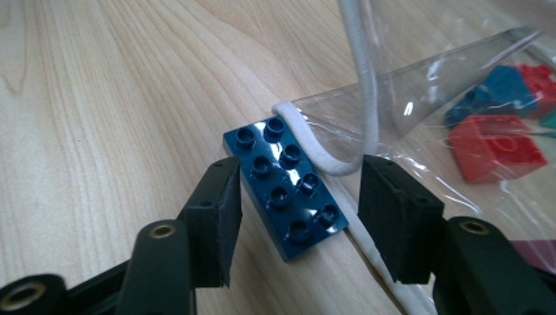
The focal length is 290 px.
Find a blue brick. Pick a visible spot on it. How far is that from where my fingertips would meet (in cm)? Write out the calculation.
Where the fingertips would meet: at (300, 174), depth ≈ 11.2 cm
Blue brick: at (302, 215), depth ≈ 12.1 cm
Forward = object depth − fingertip depth = 12.1 − 11.2 = 0.9 cm
Right of the fingertips ≈ 0.2 cm
Down from the fingertips ≈ 1.8 cm
Distance = √(forward² + right² + down²) = √(0.9² + 0.2² + 1.8²) = 2.0 cm
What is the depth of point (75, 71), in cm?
14.5
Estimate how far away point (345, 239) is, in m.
0.129
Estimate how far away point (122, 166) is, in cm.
12.6
